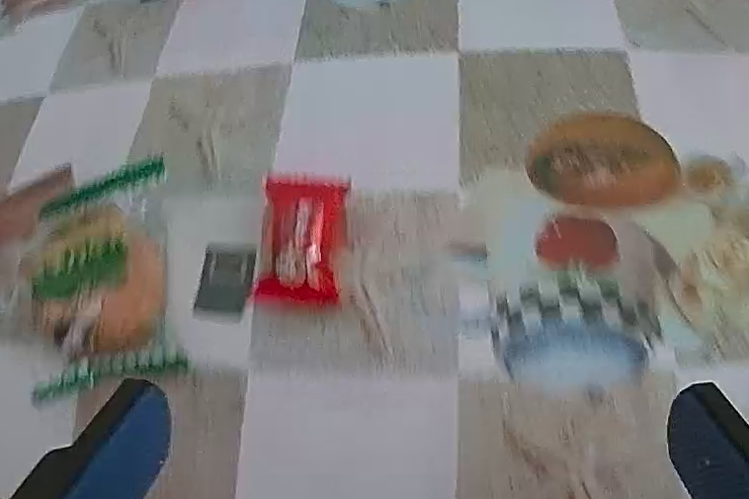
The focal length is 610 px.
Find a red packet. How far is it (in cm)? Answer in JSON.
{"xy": [301, 234], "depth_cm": 18.4}
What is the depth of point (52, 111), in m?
0.250
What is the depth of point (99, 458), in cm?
7.8
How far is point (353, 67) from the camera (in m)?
0.235
